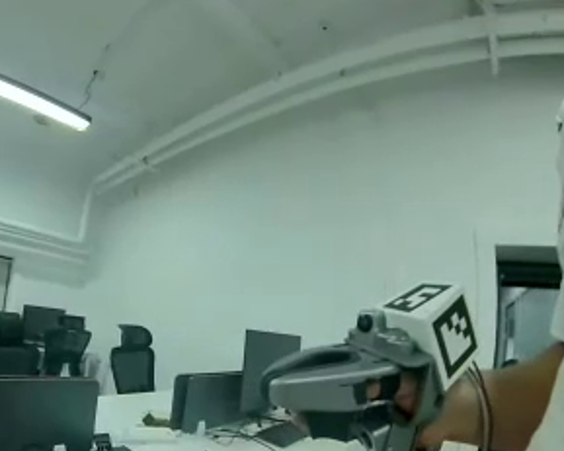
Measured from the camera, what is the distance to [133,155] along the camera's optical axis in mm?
2995

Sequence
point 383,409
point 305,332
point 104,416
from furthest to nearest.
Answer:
point 305,332, point 104,416, point 383,409

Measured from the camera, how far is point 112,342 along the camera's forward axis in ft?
8.950

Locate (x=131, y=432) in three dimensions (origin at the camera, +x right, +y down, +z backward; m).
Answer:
(-0.475, 0.708, -0.752)

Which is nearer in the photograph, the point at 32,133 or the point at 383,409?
the point at 383,409

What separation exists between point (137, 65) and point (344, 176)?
1992 mm

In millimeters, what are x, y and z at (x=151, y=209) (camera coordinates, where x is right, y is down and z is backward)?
(-1397, -229, -3118)

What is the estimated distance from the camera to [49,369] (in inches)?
79.02

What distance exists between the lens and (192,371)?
2181 mm

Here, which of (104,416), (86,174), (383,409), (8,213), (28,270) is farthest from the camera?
(86,174)

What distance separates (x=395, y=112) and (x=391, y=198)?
0.661 metres

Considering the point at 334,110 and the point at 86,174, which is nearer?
the point at 334,110

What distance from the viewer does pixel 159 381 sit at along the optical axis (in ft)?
7.462

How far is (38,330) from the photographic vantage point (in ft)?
7.739

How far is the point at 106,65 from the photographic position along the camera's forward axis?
2381mm

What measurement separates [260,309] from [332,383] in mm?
2025

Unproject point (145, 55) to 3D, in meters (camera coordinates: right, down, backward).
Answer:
(-1.033, -1.560, -2.400)

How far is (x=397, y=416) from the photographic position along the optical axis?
227 mm

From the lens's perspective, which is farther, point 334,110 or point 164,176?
point 164,176

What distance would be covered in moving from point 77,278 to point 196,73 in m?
2.883

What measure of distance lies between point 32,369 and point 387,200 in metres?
2.333

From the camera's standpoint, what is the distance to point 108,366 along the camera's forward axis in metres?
2.623

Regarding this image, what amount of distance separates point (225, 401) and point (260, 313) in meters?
1.023
